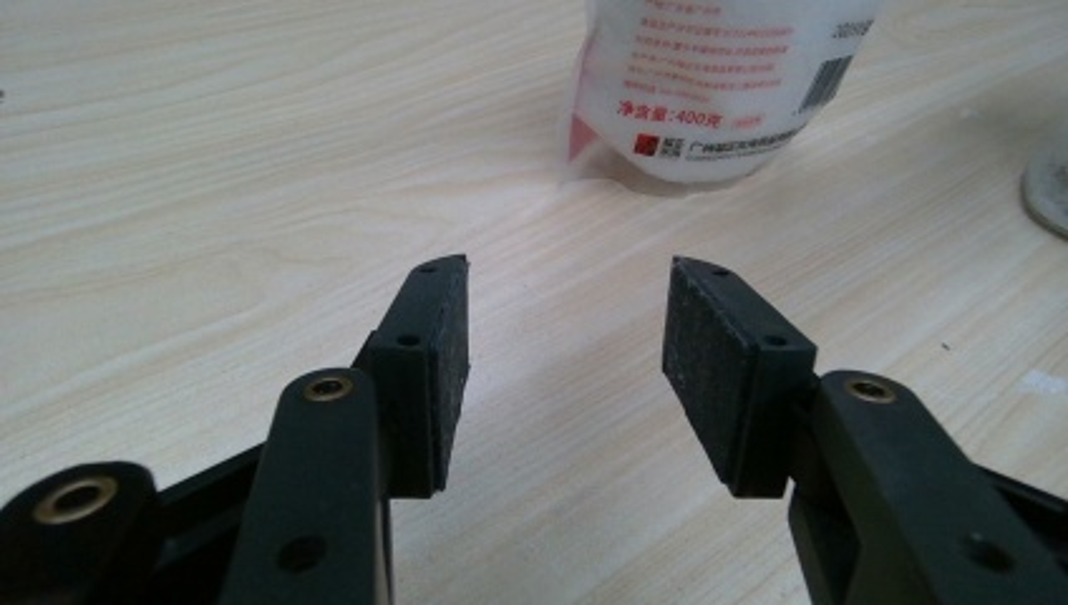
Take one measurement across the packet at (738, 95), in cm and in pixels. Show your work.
Physical size ~ 10.2 cm
Edges: (570, 95), (832, 95)
Size in pixels = 832 - 570 = 262 px
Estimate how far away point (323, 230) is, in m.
0.20
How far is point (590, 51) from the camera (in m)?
0.18
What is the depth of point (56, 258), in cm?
17.6
